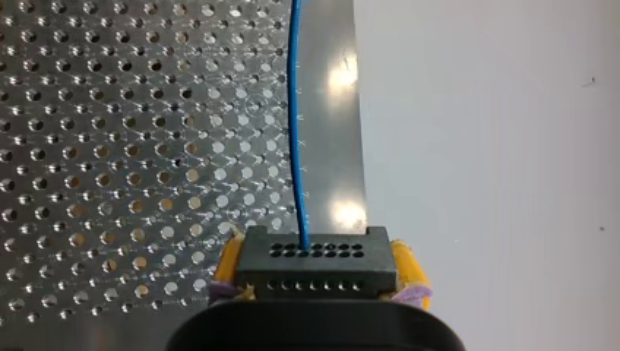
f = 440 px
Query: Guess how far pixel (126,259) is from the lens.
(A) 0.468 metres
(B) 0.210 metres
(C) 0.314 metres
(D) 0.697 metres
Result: (C)
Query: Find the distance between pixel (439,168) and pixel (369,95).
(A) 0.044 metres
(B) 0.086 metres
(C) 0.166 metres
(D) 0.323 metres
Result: (B)
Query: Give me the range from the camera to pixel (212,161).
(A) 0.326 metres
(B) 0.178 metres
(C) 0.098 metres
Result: (A)
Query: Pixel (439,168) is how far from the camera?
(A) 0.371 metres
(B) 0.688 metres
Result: (A)
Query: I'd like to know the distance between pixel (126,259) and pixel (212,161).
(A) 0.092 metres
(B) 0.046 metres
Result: (A)
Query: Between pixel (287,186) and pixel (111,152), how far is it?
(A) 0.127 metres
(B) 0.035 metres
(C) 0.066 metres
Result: (A)
